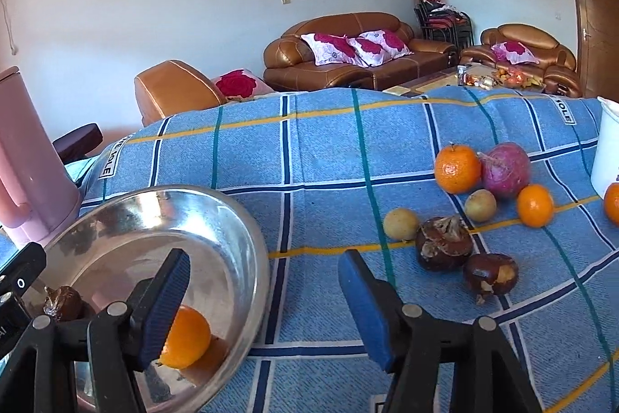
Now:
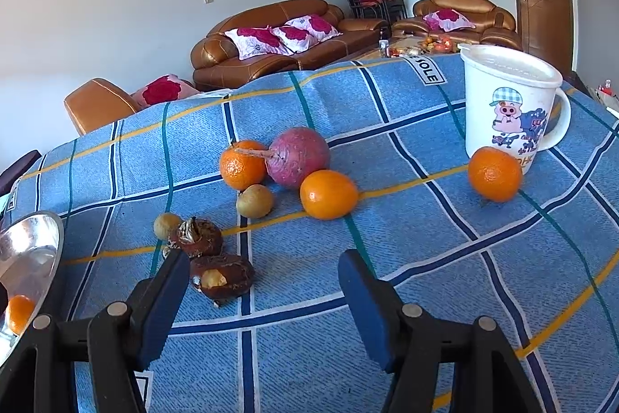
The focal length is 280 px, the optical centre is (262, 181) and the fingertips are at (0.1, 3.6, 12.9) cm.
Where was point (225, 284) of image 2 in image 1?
[513, 278]
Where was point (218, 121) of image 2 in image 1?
[421, 120]
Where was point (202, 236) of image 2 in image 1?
[464, 234]
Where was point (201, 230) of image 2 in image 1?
[462, 228]
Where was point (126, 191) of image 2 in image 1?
[307, 177]
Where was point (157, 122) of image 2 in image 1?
[346, 107]
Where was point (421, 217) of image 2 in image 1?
[585, 231]
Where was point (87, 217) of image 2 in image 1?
[252, 201]
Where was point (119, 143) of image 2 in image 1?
[295, 121]
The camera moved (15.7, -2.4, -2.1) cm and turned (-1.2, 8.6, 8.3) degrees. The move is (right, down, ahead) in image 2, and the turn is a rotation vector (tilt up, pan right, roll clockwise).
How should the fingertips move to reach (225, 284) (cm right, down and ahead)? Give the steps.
In image 1: (513, 278)
Lens distortion: too large to triangulate
Estimated depth ≈ 14.8 cm
Right of the camera ≈ -2.1 cm
Down from the camera ≈ 5.8 cm
Offset = (right, down, depth) - fingertips = (-2.1, 5.8, 14.8) - (0.1, 3.6, 12.9) = (-2.2, 2.2, 1.9) cm
Between the fingers? no
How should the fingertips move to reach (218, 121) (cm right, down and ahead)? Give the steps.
In image 1: (421, 120)
Lens distortion: too large to triangulate
Estimated depth ≈ 28.2 cm
Right of the camera ≈ -4.5 cm
Down from the camera ≈ -6.2 cm
Offset = (right, down, depth) - fingertips = (-4.5, -6.2, 28.2) - (0.1, 3.6, 12.9) = (-4.6, -9.8, 15.3) cm
Between the fingers? no
